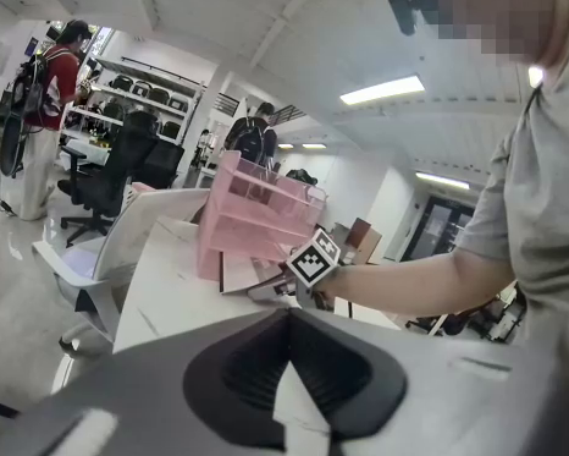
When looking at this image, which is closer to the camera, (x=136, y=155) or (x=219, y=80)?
(x=136, y=155)

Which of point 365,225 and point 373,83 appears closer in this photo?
point 373,83

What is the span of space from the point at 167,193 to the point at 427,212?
249.36 inches

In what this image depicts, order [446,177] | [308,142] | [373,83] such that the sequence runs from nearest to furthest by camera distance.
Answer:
[373,83]
[446,177]
[308,142]

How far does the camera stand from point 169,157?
6.140 feet

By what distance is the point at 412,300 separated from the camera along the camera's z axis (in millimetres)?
252

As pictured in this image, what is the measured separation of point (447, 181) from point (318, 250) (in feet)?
13.194

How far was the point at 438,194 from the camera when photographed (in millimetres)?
4429

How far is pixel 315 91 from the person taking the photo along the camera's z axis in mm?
2865

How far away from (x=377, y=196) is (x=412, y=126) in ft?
5.228

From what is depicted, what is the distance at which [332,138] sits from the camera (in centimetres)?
470.1

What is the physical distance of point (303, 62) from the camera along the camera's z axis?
2188 millimetres

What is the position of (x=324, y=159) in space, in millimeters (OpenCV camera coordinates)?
(1218, -2089, 5341)

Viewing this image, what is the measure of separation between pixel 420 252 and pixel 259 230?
5.993m

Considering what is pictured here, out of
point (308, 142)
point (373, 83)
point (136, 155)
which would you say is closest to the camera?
point (136, 155)

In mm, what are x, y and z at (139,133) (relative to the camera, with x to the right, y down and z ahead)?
(-1036, -665, 1019)

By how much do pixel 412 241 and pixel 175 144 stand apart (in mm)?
6255

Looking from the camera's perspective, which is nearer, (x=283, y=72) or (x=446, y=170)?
(x=283, y=72)

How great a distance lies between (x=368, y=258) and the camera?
4.082 metres

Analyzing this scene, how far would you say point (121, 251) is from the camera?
45.4 cm

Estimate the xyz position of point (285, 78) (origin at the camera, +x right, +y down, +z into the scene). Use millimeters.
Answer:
(16, -2746, 2812)

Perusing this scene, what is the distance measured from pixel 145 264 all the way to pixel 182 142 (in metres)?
3.242

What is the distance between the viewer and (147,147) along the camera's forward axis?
119.4 cm
